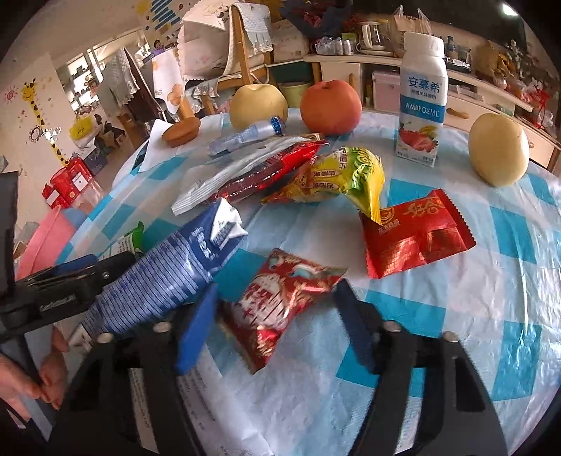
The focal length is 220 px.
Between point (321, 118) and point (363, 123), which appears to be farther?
point (363, 123)

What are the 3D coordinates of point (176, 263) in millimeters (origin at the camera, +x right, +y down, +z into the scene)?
(-51, 17, 100)

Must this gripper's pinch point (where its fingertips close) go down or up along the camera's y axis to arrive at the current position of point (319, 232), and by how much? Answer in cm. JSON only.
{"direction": "up", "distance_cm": 3.4}

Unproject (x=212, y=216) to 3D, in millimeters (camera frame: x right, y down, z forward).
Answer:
(-34, -7, 110)

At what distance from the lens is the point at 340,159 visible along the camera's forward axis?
0.13m

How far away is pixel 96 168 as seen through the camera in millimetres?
2099

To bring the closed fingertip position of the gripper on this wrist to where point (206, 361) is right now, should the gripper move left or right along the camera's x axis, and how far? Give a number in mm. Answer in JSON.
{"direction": "left", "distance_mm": 45}

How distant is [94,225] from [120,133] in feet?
11.43

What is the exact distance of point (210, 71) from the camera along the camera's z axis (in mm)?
1084

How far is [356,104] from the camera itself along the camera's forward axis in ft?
0.68

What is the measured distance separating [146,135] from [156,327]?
175.1 cm

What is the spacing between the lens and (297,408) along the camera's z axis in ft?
0.28

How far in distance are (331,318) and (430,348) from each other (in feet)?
0.21

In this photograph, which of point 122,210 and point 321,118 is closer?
point 321,118

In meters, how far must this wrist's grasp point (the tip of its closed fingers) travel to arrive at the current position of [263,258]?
0.03

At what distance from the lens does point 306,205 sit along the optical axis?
0.18 metres

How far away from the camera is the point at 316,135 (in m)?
0.19

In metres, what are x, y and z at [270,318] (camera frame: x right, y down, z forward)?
(-0.003, 0.043, 0.099)

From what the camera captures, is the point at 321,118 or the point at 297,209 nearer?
the point at 297,209

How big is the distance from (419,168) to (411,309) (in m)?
0.14

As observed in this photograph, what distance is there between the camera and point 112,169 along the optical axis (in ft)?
6.32

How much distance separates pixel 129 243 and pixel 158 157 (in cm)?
23.6

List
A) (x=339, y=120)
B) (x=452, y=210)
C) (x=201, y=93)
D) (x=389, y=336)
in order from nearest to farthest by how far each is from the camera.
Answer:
(x=389, y=336) → (x=452, y=210) → (x=339, y=120) → (x=201, y=93)

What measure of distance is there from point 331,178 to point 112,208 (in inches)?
12.78

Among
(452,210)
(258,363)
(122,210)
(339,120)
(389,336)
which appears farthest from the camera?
(122,210)

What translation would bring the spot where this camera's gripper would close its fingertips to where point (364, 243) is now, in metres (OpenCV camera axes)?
(0.059, -0.026, 0.010)

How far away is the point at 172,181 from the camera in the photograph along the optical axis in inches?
10.19
